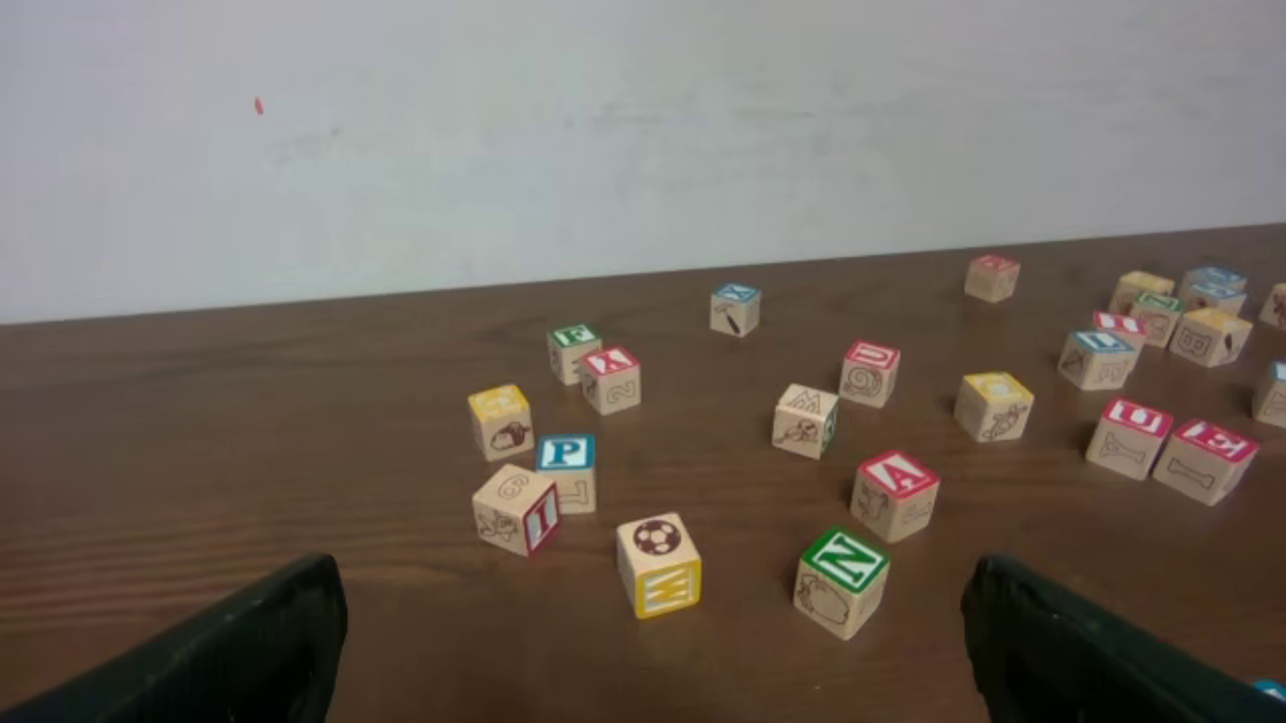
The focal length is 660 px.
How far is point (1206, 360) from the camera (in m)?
0.459
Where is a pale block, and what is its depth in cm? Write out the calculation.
Position in the image: (515, 501)
Edges: (477, 492), (558, 527)
Span in the image = √((558 - 477)² + (527 - 492)²) = 88 px
Actual span ≈ 4.6 cm
Depth = focal length · actual span / span in the image = 660 · 4.6 / 88 = 34.5 cm
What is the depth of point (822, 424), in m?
0.370
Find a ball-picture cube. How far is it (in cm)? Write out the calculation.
Position in the image: (1122, 450)
Edges: (1115, 470), (1142, 406)
Span in the image = √((1142 - 1115)² + (470 - 406)²) = 69 px
Actual span ≈ 3.9 cm
Depth = focal length · actual span / span in the image = 660 · 3.9 / 69 = 37.3 cm
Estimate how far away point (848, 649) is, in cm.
27.6
